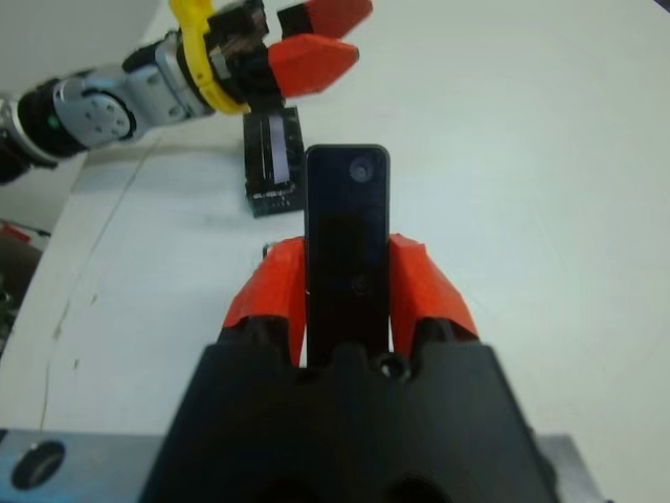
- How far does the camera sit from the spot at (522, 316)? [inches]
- about 8.6 in
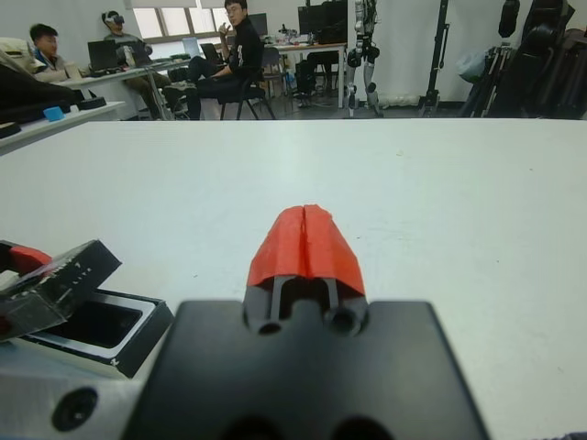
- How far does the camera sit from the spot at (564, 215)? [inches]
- about 10.5 in
